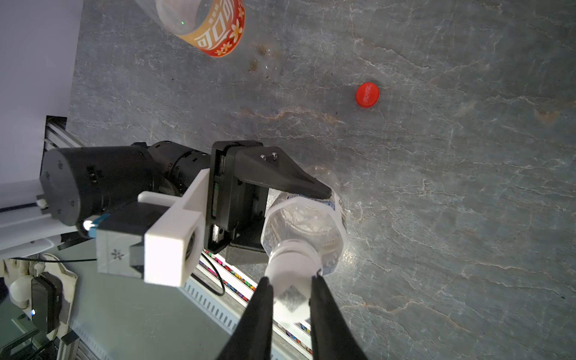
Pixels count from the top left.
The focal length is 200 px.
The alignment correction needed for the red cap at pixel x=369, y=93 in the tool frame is 10 cm right and 6 cm up.
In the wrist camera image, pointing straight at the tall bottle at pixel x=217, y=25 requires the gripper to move up.
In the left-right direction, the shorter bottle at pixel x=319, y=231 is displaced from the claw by 2 cm right.
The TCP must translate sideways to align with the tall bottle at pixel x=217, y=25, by 6 cm left.
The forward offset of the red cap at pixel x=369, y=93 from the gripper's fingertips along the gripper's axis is 22 cm.
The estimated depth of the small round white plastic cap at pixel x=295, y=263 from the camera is 10 cm.
